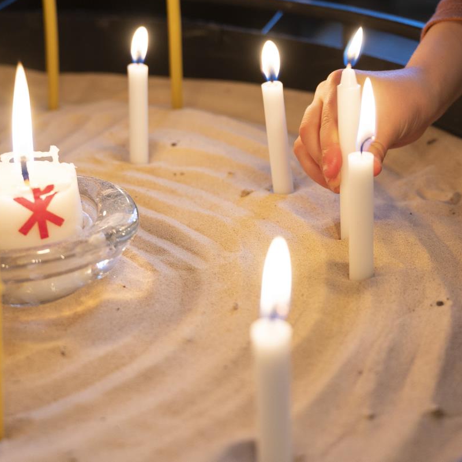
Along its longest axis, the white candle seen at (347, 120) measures 4 in.
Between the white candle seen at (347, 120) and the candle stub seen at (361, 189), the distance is 2 in.
